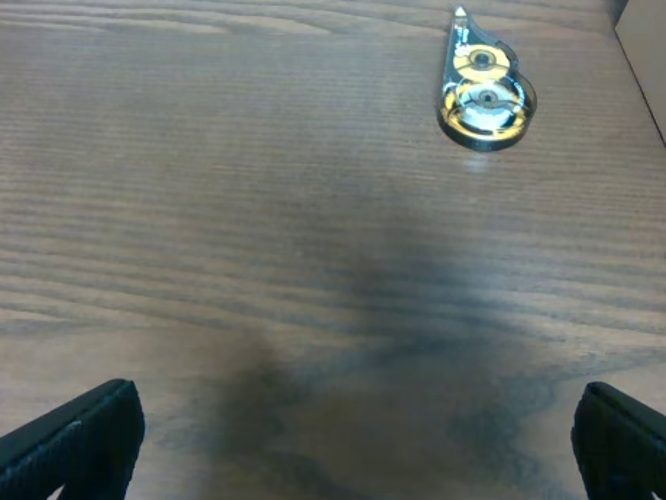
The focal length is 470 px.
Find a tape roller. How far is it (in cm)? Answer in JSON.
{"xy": [487, 106], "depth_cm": 22.7}
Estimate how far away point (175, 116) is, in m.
0.245
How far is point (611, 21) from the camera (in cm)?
27.6
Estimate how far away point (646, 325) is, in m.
0.186
